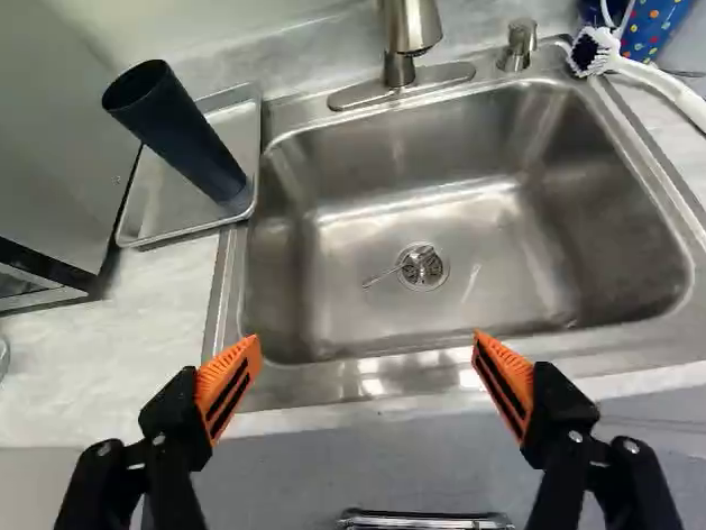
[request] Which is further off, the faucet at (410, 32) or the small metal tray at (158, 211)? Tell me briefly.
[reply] Probably the small metal tray.
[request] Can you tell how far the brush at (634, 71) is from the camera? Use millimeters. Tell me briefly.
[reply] About 372 millimetres from the camera.
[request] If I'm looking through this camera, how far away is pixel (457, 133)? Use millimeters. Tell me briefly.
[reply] Maybe 510 millimetres.
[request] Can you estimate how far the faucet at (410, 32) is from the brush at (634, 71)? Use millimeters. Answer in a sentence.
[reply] My estimate is 395 millimetres.
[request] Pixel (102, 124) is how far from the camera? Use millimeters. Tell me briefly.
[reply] Looks like 453 millimetres.
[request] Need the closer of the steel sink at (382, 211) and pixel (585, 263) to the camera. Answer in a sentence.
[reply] It looks like pixel (585, 263) is nearer.
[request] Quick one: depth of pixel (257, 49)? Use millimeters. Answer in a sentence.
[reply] The camera is 497 millimetres from pixel (257, 49).
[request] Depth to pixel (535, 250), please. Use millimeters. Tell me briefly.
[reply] Looks like 510 millimetres.
